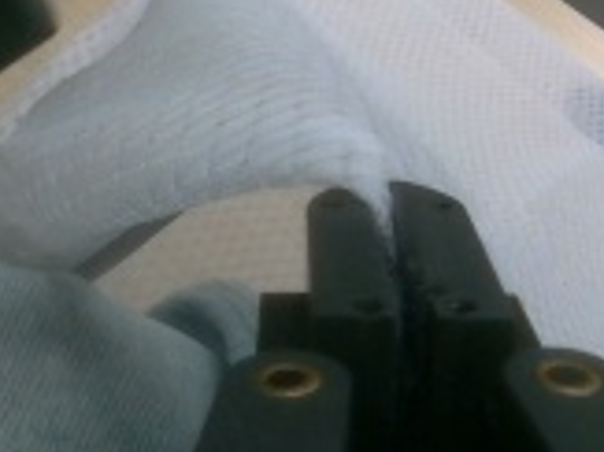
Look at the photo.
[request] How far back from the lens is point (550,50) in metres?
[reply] 0.409
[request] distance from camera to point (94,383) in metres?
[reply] 0.239
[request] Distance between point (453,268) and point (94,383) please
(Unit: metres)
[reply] 0.174
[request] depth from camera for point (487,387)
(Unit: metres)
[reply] 0.077
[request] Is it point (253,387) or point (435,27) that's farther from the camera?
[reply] point (435,27)
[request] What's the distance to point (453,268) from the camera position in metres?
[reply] 0.088
